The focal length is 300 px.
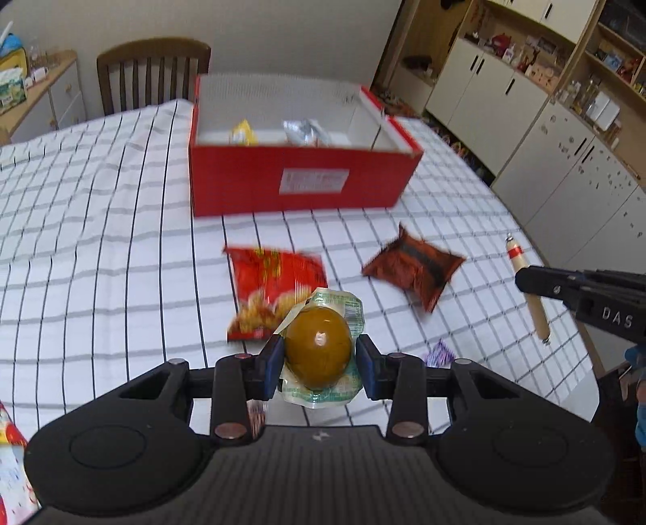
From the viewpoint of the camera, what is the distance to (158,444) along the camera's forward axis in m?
0.050

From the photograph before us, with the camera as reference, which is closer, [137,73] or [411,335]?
[411,335]

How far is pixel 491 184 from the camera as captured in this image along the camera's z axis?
1966mm

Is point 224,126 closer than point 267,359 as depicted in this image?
No

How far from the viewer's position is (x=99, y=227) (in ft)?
0.961

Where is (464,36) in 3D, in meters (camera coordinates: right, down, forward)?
(1.216, -1.953, 1.752)

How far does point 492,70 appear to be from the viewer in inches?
63.61

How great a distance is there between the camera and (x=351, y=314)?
0.161 meters

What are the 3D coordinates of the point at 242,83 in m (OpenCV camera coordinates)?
(-0.119, -0.287, 0.392)

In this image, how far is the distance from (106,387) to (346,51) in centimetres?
138.6

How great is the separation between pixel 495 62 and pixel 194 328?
98.54 inches

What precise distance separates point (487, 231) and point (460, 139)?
2120 mm

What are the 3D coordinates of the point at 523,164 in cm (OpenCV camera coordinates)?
(142.1, -72.9, 166.0)

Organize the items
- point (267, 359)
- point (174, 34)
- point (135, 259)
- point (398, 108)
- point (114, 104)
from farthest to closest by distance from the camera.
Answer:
1. point (398, 108)
2. point (114, 104)
3. point (174, 34)
4. point (135, 259)
5. point (267, 359)

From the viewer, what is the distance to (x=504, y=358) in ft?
1.065

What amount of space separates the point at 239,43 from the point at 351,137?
2.635 feet

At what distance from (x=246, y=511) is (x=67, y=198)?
1.501 feet

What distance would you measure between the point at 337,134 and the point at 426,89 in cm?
244.3

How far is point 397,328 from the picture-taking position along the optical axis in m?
0.317

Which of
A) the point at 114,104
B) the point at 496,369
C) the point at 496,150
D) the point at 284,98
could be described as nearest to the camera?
the point at 496,369

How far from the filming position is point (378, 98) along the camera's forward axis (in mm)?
2567

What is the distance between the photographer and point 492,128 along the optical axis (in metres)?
1.809
